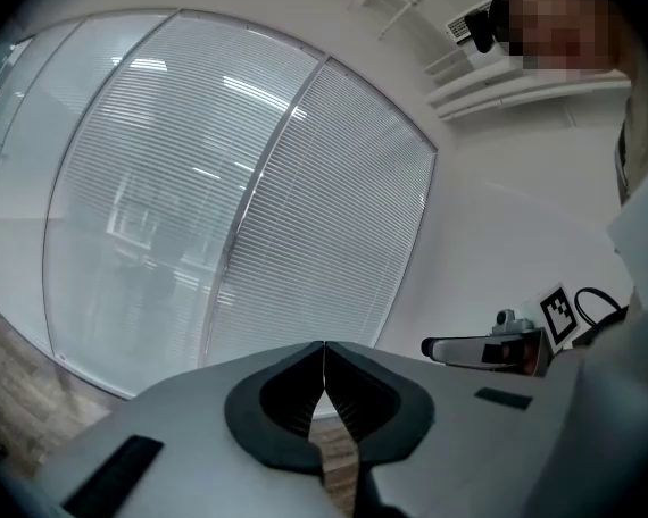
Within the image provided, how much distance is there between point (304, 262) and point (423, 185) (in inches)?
44.72

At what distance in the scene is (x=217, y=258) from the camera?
27.84 inches

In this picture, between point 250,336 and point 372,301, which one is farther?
point 372,301

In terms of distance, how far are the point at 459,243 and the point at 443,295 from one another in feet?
1.412

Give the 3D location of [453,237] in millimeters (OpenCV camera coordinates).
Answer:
(1038, -170, 1193)

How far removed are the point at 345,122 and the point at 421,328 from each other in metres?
1.535

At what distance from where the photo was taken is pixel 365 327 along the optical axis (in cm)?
117.1

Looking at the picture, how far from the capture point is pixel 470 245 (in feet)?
3.571

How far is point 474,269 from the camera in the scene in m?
1.028

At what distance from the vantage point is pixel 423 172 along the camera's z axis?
119.8 centimetres

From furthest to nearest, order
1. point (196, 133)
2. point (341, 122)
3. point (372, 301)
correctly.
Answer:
point (372, 301)
point (341, 122)
point (196, 133)

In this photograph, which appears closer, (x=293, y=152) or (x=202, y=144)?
(x=202, y=144)

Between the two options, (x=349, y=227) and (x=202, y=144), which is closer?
(x=202, y=144)

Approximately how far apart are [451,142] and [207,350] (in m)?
2.583

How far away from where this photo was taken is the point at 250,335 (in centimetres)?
83.0

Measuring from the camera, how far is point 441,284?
1.168 meters

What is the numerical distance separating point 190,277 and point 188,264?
0.064 m

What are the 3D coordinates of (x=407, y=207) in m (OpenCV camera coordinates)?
(0.616, -0.382, 1.168)

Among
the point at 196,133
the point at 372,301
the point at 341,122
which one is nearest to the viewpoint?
the point at 196,133

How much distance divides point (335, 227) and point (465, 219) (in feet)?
3.629

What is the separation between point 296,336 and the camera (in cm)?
94.6

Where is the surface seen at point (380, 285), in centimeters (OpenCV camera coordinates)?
(39.4, 18.8, 116.5)

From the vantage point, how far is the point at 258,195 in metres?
0.768
